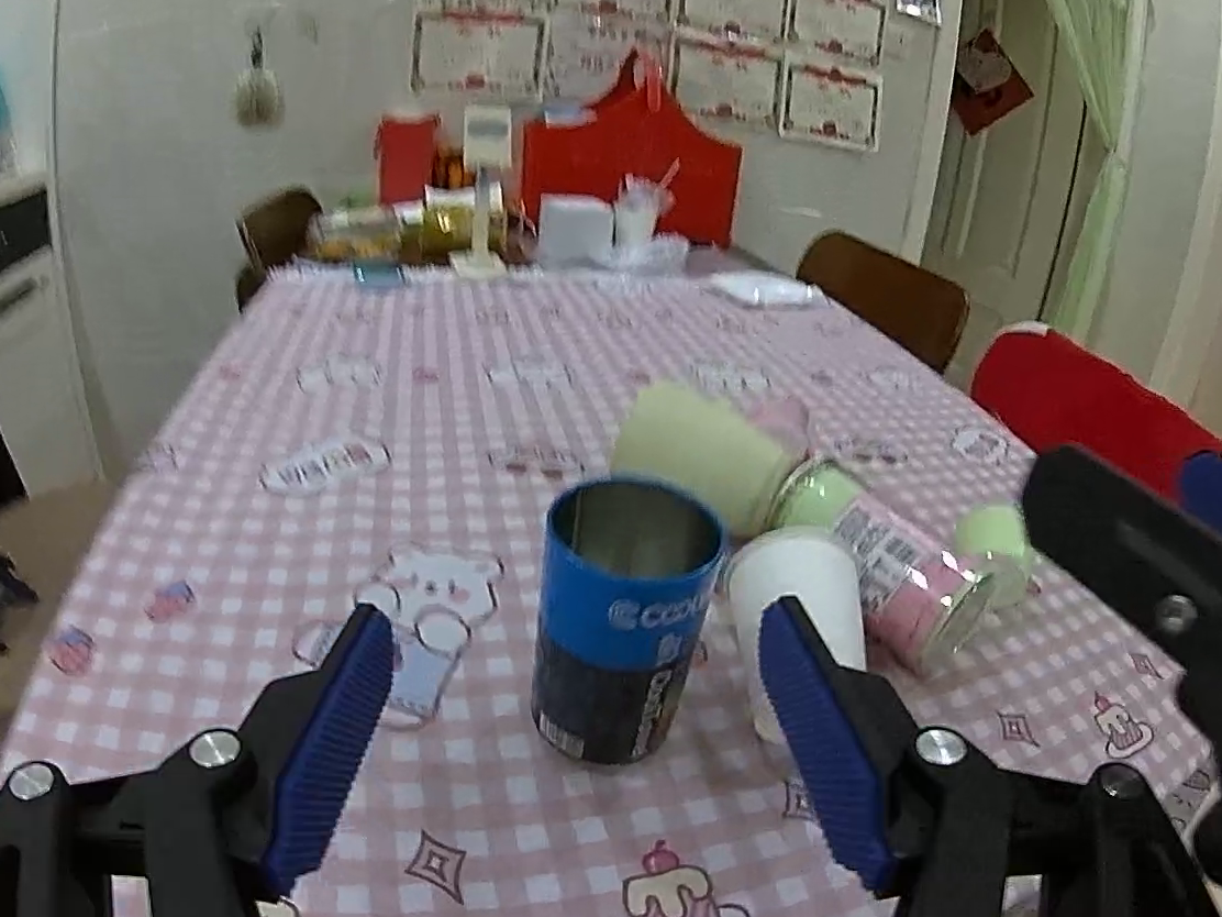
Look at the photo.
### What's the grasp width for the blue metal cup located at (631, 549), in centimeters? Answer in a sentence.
The span of the blue metal cup located at (631, 549) from edge to edge is 6.0cm.

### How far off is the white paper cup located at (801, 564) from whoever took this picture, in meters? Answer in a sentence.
The white paper cup located at (801, 564) has a depth from the camera of 0.312m.

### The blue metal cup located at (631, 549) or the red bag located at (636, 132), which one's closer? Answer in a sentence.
When the red bag located at (636, 132) and the blue metal cup located at (631, 549) are compared by distance to the camera, the closer is the blue metal cup.

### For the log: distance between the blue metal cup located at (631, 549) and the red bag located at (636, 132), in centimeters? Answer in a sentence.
The blue metal cup located at (631, 549) and the red bag located at (636, 132) are 107.2cm apart.

